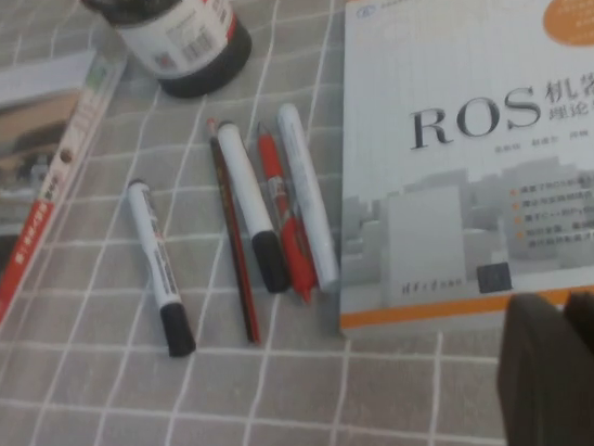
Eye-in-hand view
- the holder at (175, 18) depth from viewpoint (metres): 0.454
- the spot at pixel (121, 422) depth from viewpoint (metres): 0.378
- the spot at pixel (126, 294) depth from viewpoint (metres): 0.428
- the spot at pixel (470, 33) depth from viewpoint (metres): 0.406
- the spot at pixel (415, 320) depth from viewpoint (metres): 0.322
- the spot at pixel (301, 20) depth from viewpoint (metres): 0.506
